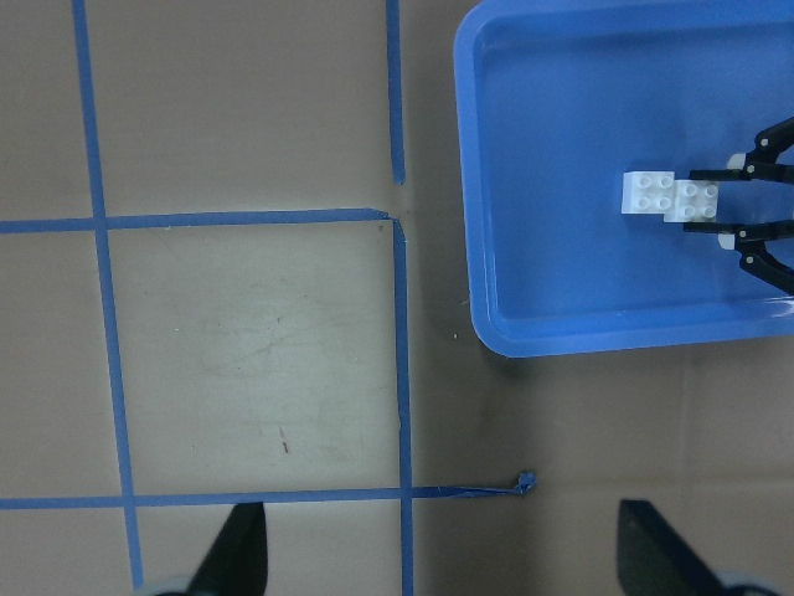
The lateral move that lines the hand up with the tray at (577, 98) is 12 centimetres to the right.
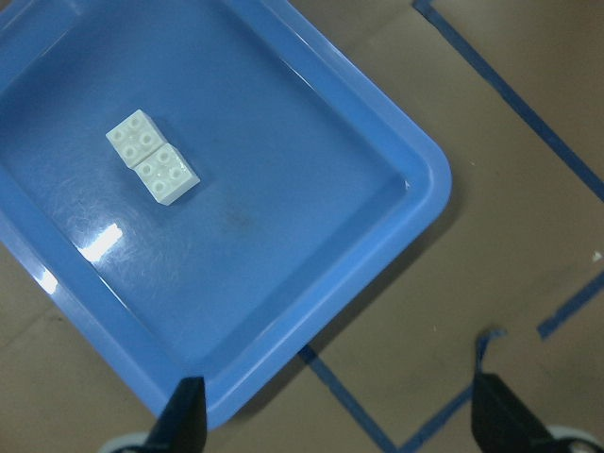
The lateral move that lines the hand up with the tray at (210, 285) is 8 centimetres to the left.
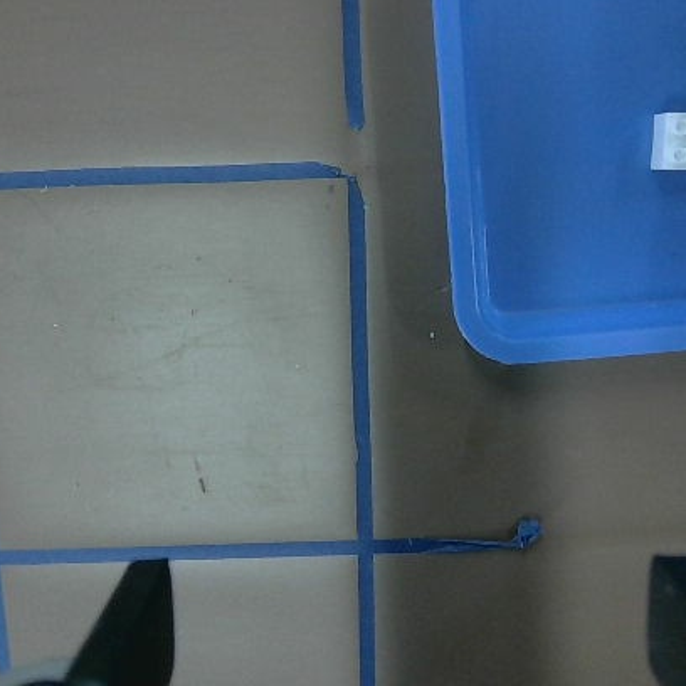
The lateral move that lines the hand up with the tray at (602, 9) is 13 centimetres to the right.
